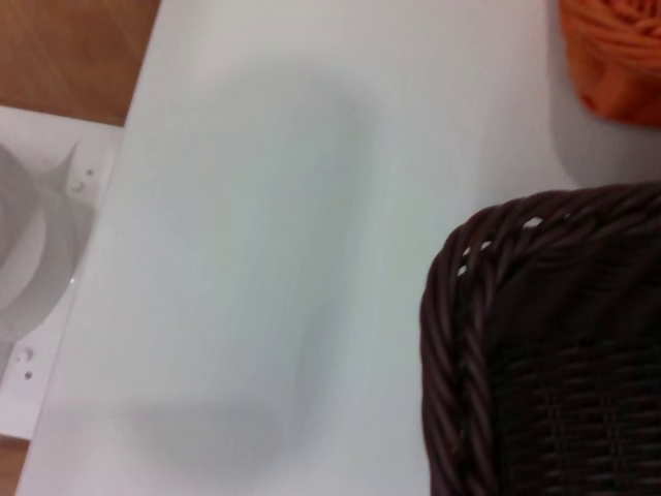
Which is the more distant of the spot at <317, 333> and the spot at <49, 101>? spot at <49, 101>
Find the depth of the spot at <557, 237>. (in cm) Just the number. 18.1
depth from camera for the spot at <433, 28>
(in cm) Just the number. 28.8
